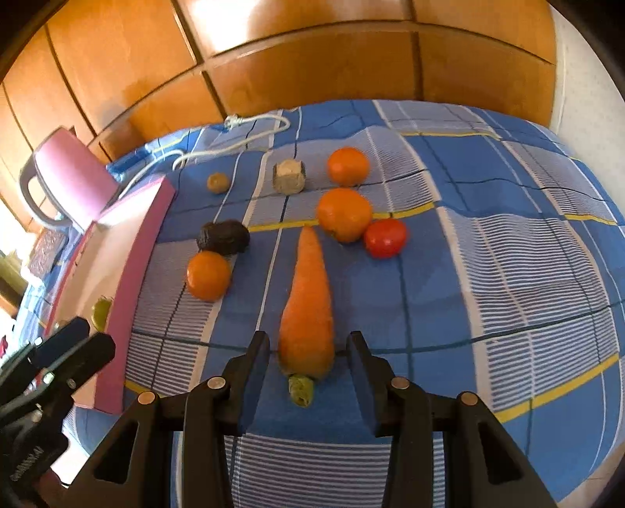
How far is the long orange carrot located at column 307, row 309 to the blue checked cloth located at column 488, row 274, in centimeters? 12.5 centimeters
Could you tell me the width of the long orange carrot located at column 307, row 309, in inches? 1.1 inches
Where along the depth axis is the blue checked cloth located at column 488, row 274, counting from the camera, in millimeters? 129 millimeters
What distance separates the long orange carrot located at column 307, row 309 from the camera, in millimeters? 125 millimeters
